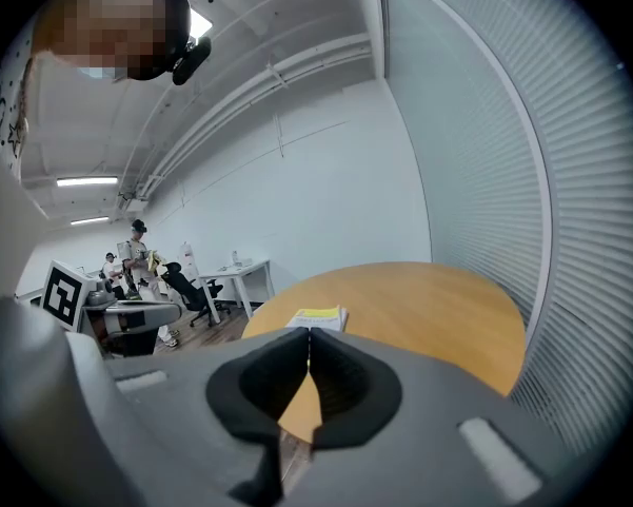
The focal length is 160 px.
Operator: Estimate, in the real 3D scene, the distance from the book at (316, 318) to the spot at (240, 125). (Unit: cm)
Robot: 285.9
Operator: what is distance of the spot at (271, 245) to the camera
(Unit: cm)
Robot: 210.8
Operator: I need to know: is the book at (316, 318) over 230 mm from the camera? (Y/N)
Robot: Y
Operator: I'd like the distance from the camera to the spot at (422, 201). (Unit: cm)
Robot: 141.9
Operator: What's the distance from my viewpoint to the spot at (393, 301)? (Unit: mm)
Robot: 539
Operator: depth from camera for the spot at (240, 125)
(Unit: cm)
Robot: 191.1
